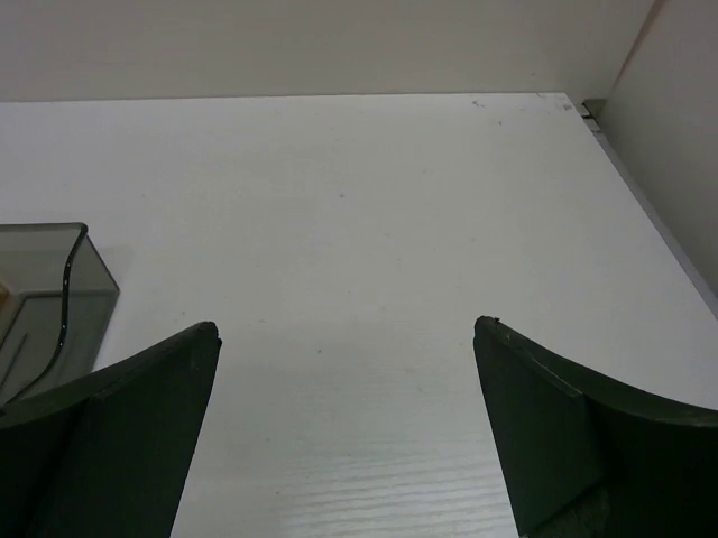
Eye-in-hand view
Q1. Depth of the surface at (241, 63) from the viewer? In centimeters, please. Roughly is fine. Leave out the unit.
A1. 46

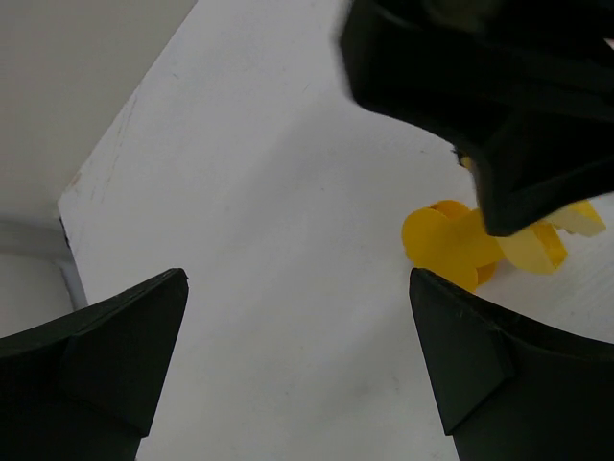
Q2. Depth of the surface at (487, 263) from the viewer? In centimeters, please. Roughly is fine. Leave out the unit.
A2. 22

